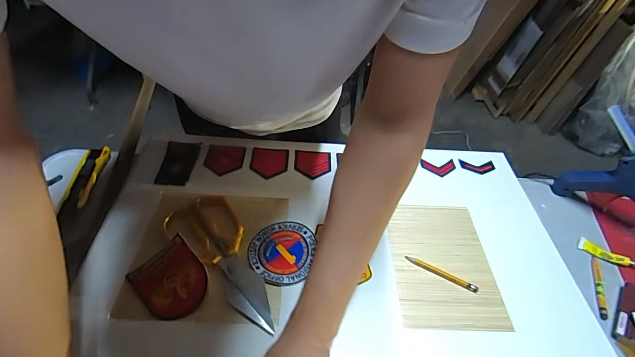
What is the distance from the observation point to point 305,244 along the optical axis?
47.6cm

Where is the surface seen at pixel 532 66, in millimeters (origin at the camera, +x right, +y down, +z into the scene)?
(1181, -614, 1855)

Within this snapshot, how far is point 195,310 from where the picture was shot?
1.321 ft

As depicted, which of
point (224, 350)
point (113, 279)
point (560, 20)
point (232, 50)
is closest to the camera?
point (232, 50)

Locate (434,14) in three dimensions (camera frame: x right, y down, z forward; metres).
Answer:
(0.087, -0.121, 0.250)

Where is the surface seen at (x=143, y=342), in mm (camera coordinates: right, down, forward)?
(-195, 184, 377)

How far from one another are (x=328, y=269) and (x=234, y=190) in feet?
0.830

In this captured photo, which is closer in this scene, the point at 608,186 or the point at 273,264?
the point at 273,264

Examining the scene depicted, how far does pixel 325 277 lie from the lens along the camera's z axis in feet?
1.147

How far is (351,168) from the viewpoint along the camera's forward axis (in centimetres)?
35.1

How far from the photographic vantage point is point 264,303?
16.36 inches

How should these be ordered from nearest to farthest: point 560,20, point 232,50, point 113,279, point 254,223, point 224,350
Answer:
point 232,50 < point 224,350 < point 113,279 < point 254,223 < point 560,20

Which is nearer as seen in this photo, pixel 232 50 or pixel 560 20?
pixel 232 50

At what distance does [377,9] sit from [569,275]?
1.543 ft

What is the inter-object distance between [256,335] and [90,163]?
38.9 cm

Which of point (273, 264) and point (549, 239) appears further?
point (549, 239)

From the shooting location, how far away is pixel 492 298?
1.477 feet

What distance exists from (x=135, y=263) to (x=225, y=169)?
0.656ft

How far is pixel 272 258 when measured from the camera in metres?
0.462

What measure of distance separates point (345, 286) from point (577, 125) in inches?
78.77

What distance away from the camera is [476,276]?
0.473m

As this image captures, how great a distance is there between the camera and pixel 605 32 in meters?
1.641

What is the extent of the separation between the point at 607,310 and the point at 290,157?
1.661ft
